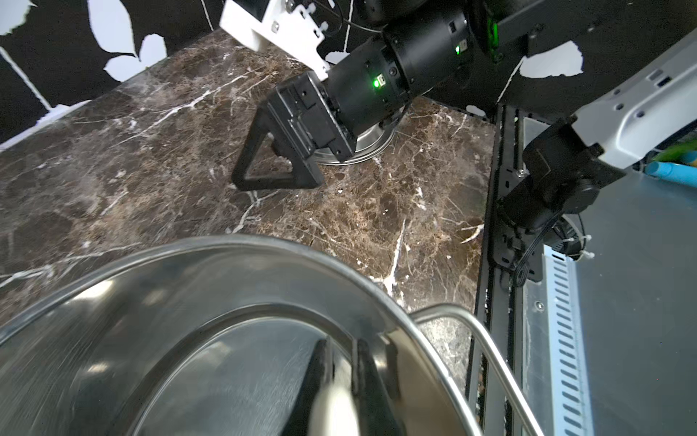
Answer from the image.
What distance separates pixel (431, 65) from the camera? No need to be exact.
About 18cm.
What depth would a depth sensor at the camera report for pixel (534, 36)? No need to be exact.
About 15cm.
What distance separates pixel (429, 209) from pixel (494, 180)? No need to be exact.
About 15cm.
Estimate the true distance between pixel (431, 65) and pixel (458, 204). No need to be exact.
About 28cm.
What distance separates pixel (458, 204) from the camera? No need to be exact.
About 40cm.
